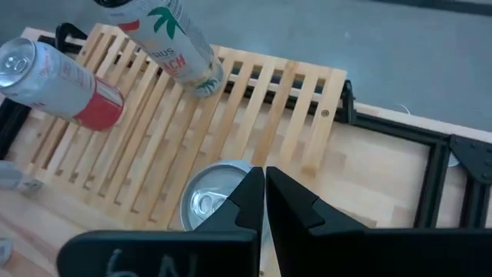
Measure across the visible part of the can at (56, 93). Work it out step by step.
True size ≈ 6.1 cm
Edge pixels: (49, 113), (69, 58)
Apparent size = √((69 - 49)² + (113 - 58)²) = 59 px
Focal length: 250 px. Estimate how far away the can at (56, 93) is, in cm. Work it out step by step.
Depth = focal length × true size / apparent size = 250 × 6.1 / 59 = 25.8 cm
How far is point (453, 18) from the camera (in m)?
1.29
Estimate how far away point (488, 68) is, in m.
1.18
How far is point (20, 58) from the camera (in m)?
0.23
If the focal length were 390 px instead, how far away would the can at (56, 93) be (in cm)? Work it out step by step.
Depth = focal length × true size / apparent size = 390 × 6.1 / 59 = 40.3 cm
